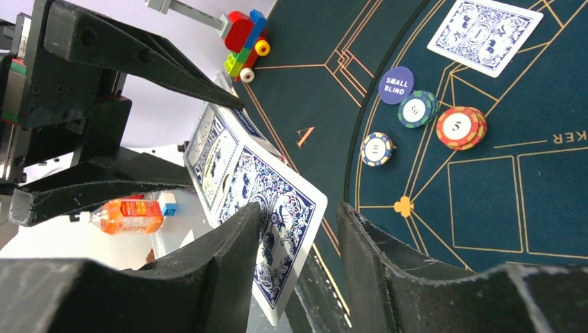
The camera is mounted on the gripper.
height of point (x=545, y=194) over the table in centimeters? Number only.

0.0

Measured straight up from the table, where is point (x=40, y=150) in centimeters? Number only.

33.0

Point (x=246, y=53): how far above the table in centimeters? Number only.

3.4

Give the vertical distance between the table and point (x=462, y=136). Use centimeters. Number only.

2.4

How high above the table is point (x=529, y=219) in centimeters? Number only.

0.0

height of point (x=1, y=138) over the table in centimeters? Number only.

34.5

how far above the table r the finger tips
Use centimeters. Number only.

23.5

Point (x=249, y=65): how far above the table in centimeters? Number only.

1.7

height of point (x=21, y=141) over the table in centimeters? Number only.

33.8

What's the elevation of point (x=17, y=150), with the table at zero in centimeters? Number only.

33.9

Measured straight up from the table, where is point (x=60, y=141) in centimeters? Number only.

32.1

